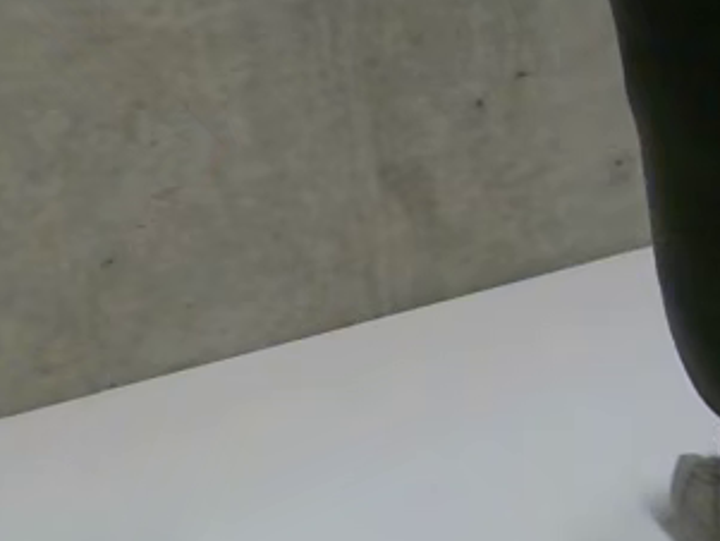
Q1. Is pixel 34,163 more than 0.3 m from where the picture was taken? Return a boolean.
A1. True

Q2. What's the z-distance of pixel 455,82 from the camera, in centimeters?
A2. Approximately 73.1 cm.

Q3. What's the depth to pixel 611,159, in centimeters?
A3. Approximately 78.9 cm.

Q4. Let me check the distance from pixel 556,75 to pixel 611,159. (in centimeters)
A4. Approximately 8.8 cm.

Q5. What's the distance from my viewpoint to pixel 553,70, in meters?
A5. Approximately 0.751 m.

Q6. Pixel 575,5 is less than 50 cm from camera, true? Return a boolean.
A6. False

